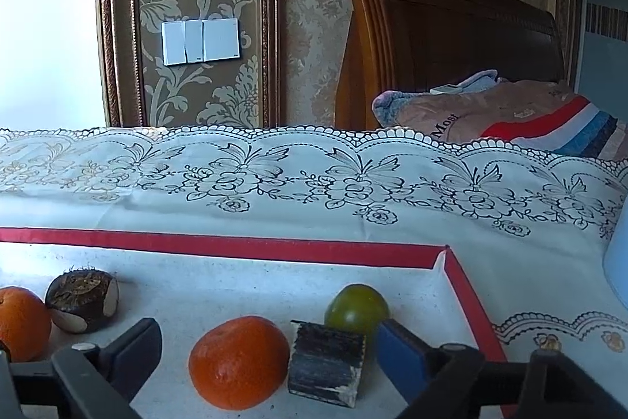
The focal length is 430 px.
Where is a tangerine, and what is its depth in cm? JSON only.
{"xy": [238, 364], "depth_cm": 16.0}
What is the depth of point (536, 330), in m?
0.213
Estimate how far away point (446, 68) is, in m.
1.206
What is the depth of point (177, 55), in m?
0.805
